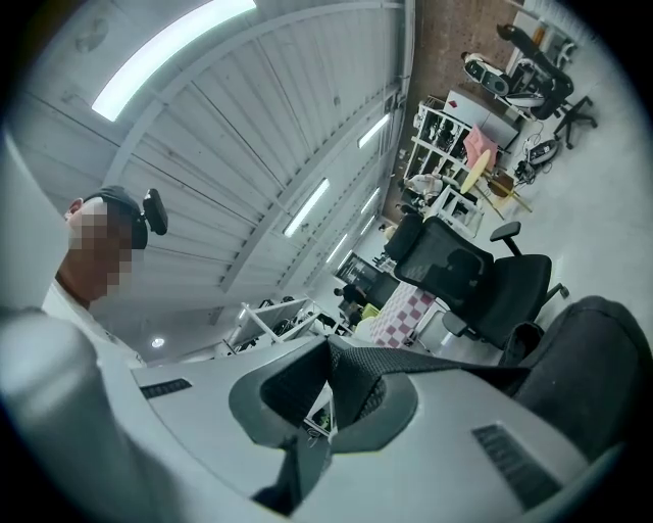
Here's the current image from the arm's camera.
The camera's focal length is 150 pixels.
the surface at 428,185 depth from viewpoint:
2.55 m
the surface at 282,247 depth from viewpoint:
3.34 m
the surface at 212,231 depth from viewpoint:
1.70 m
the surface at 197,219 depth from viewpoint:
1.42 m
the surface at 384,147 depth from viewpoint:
3.78 m
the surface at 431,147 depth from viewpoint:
2.95 m
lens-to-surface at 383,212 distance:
5.49 m
